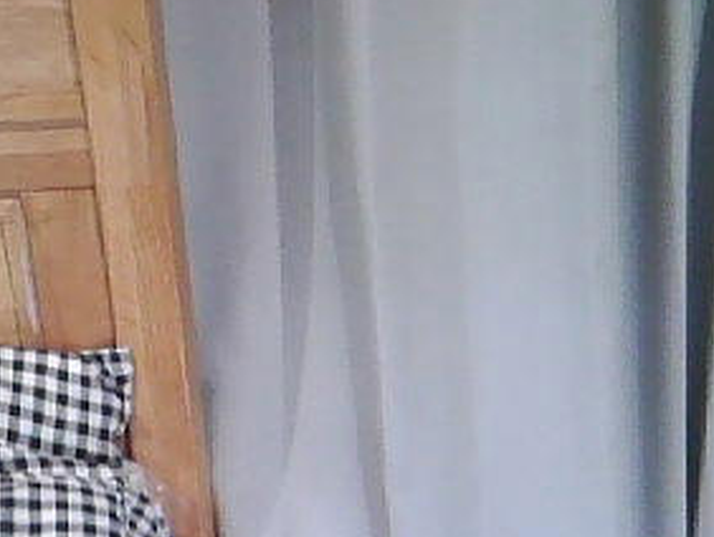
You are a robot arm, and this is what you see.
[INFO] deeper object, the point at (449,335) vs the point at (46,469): The point at (449,335)
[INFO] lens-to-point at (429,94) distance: 1.119 m
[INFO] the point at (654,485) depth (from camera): 1.320 m
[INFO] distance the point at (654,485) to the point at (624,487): 0.135 m
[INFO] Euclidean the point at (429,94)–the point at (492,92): 0.057 m
